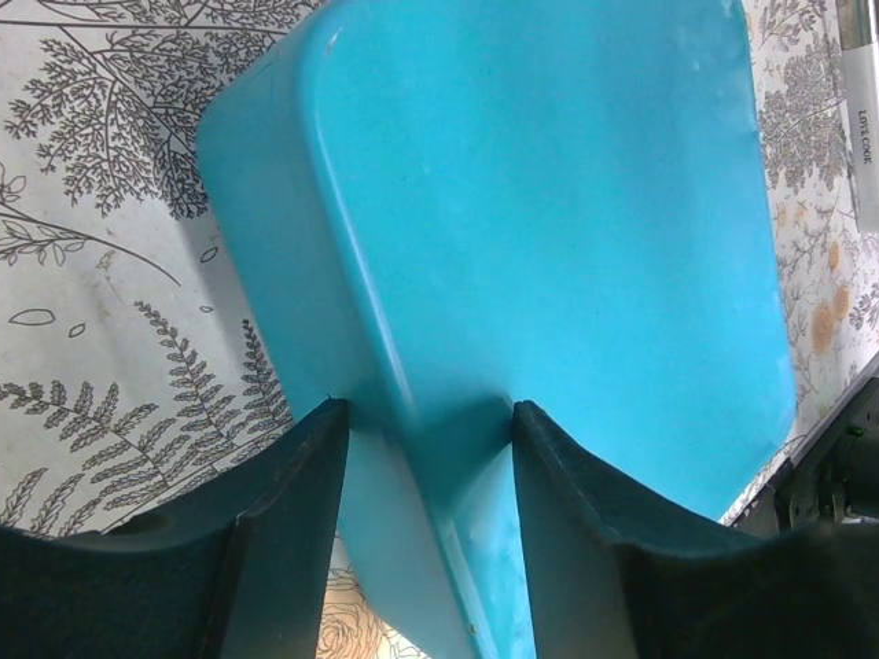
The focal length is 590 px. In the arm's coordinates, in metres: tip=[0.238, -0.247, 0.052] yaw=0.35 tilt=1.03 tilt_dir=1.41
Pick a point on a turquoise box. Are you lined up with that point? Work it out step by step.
Turquoise box: pixel (541, 206)
Going straight down, the gripper lands at: (429, 410)
Gap right in the picture ≈ 0.023 m
Gap up in the picture ≈ 0.051 m
Picture right, in the arm's axes = (cos(yaw), sin(yaw)) = (cos(0.35), sin(0.35)) = (0.939, 0.343)
Picture up, in the arm's axes = (-sin(yaw), cos(yaw)) = (-0.343, 0.939)
Move = gap right × picture right + gap up × picture up = 0.023 × (0.939, 0.343) + 0.051 × (-0.343, 0.939) = (0.004, 0.056) m
New position = tip + move = (0.238, -0.247) + (0.004, 0.056) = (0.242, -0.191) m
Distance to move = √(0.004² + 0.056²) = 0.056 m
Lined up (within 0.02 m)? 0.056 ≥ 0.02, so no
